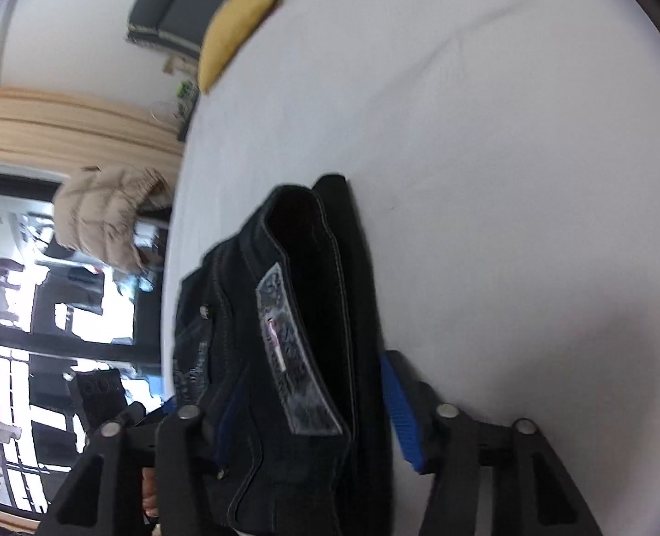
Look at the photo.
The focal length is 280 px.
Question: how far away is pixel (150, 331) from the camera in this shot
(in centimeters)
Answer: 136.7 cm.

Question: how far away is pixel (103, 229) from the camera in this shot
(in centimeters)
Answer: 104.2 cm.

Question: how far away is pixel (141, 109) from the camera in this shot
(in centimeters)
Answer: 158.2 cm.

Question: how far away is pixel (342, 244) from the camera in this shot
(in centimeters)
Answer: 15.2 cm.

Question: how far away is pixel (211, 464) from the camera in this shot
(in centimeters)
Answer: 6.1 cm.

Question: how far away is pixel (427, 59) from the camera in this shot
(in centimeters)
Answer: 14.2 cm.

